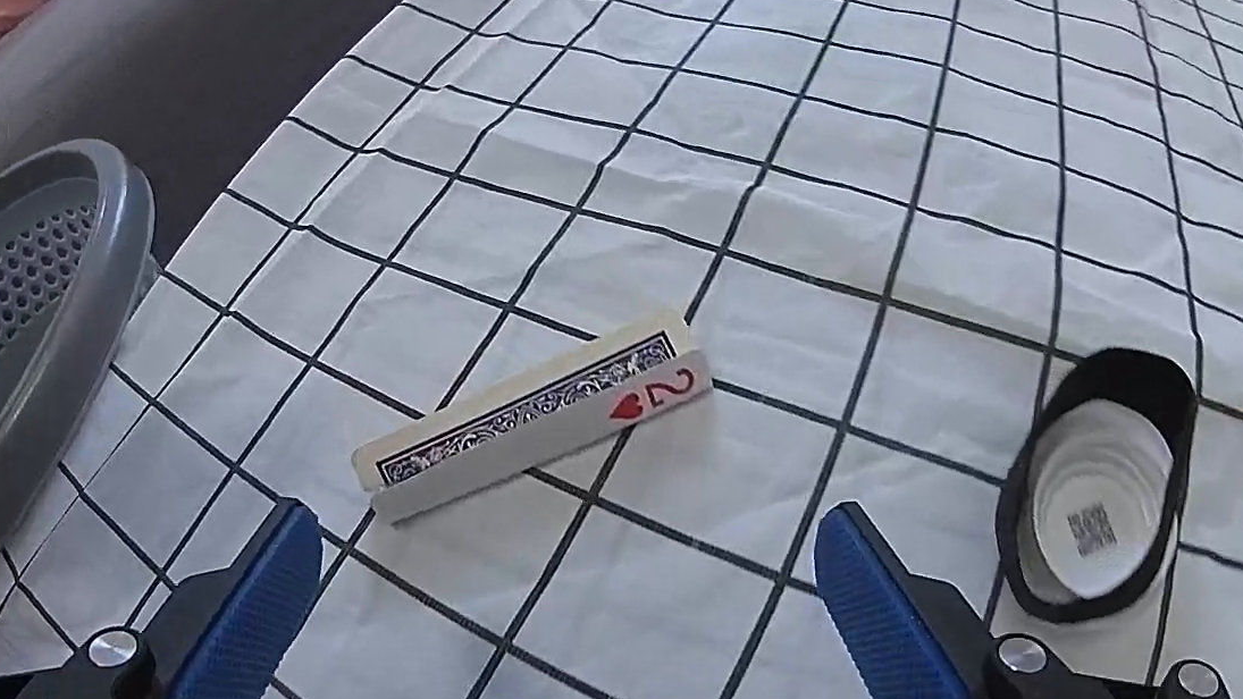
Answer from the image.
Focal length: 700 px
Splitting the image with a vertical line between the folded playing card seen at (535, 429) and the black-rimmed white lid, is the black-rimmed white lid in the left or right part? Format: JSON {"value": "right"}
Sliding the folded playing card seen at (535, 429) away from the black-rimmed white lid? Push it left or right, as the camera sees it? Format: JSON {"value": "left"}
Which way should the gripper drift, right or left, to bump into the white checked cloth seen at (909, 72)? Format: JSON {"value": "right"}
